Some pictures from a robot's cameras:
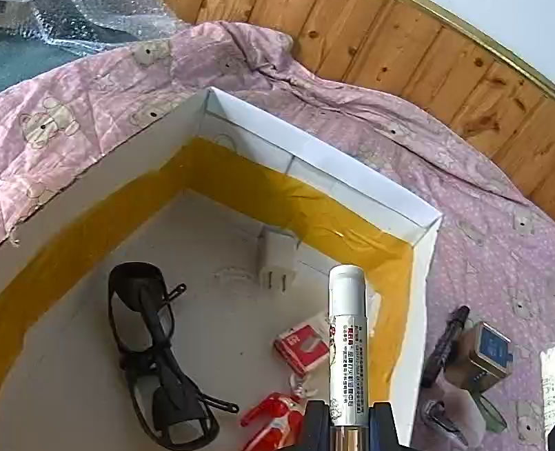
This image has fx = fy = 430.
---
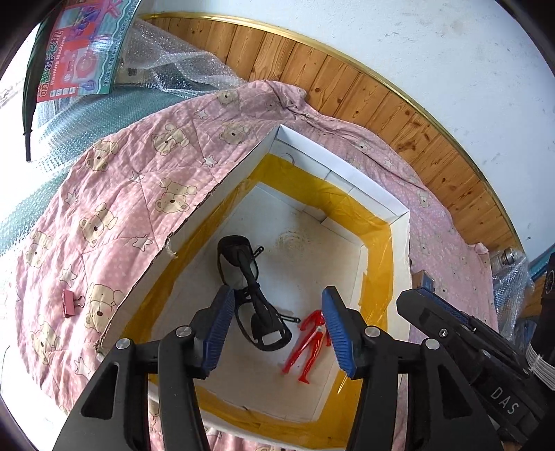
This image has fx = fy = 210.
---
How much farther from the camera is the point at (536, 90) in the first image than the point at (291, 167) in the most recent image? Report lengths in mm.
239
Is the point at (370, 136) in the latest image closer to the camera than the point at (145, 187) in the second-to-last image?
No
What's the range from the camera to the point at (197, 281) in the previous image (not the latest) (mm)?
350
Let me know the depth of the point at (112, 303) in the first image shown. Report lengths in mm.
300
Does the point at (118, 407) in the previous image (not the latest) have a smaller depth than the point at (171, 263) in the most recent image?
No
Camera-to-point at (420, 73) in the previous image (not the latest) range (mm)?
596
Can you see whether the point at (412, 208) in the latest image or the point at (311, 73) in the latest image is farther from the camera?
point at (412, 208) in the latest image
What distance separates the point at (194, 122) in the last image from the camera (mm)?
340
